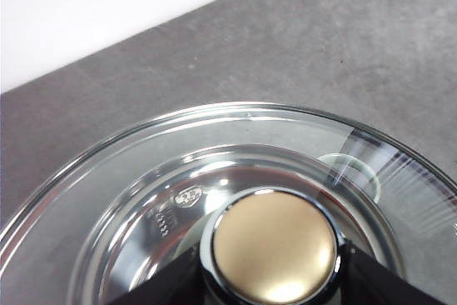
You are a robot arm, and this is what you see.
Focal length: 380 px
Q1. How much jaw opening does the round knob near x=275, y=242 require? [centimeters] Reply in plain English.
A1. For the round knob near x=275, y=242, the width is 3.7 cm.

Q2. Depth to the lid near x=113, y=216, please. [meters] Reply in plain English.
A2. The distance between the lens and the lid near x=113, y=216 is 0.193 m.

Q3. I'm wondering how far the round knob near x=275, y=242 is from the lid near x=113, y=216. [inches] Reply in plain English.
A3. From the lid near x=113, y=216 to the round knob near x=275, y=242 it is 4.6 in.

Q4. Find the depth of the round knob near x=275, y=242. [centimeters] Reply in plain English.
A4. The depth of the round knob near x=275, y=242 is 11.0 cm.

